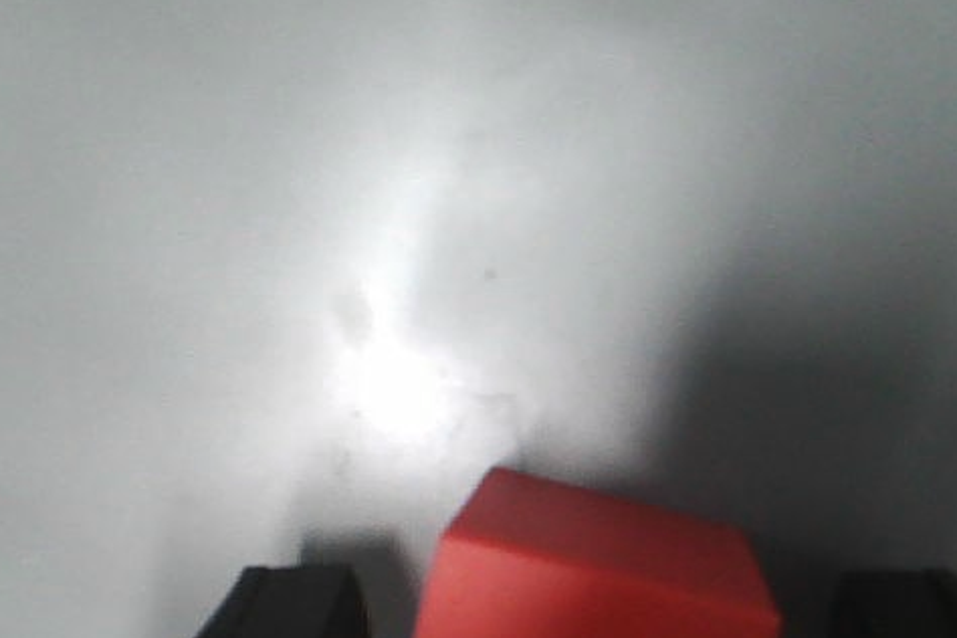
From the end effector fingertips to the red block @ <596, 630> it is 1.9 centimeters.
